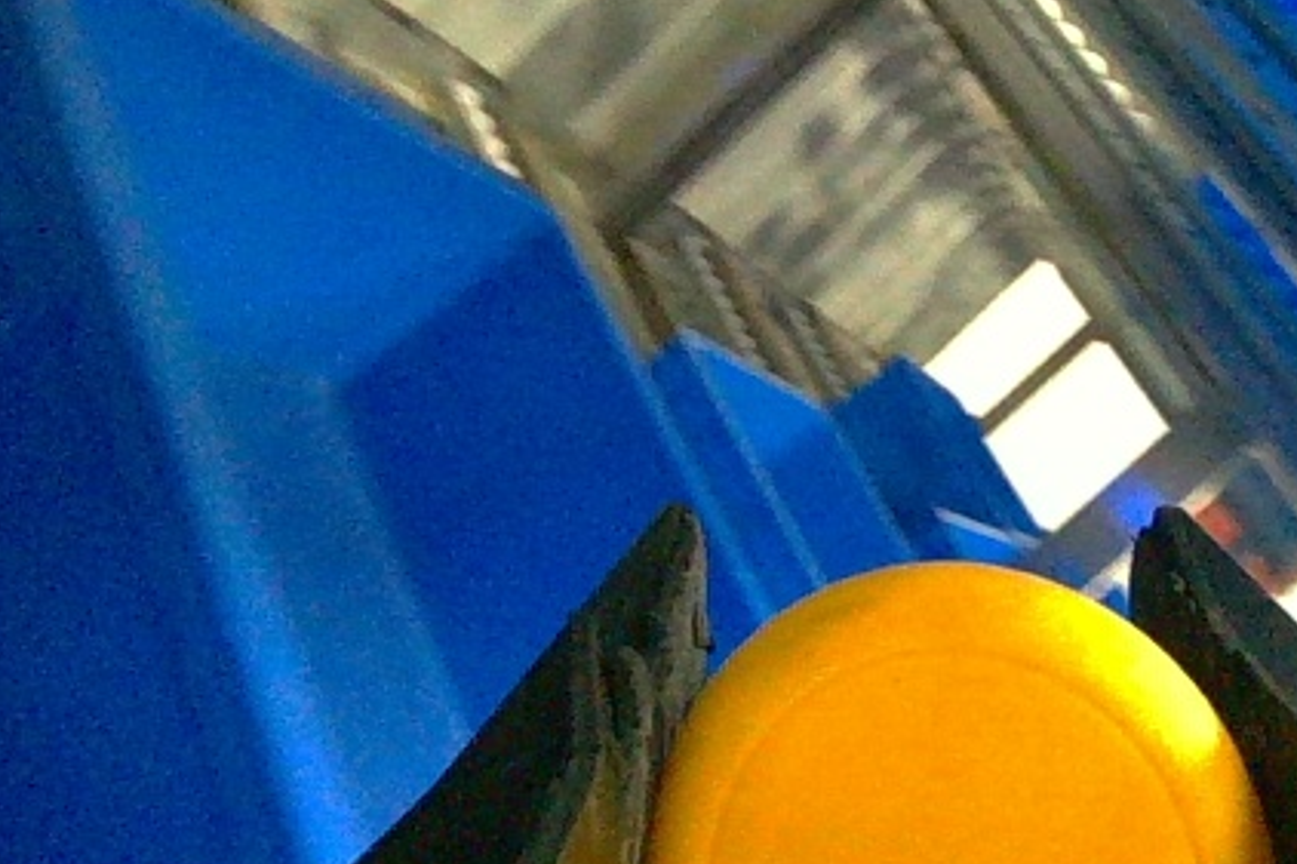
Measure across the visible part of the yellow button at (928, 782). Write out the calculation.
Physical size ≈ 3.6 cm
Opposite edges: (665, 782), (1249, 782)
Size in the image = 1249 − 665 = 584 px
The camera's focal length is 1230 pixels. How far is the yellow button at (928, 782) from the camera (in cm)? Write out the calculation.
Distance from the camera = focal length × physical size ÷ size in the image = 1230 × 3.6 ÷ 584 = 7.6 cm
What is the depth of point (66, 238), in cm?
33.2
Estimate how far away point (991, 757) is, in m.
0.07
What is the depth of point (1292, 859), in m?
0.07
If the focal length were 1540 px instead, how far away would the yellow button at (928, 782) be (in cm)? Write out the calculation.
Distance from the camera = focal length × physical size ÷ size in the image = 1540 × 3.6 ÷ 584 = 9.5 cm
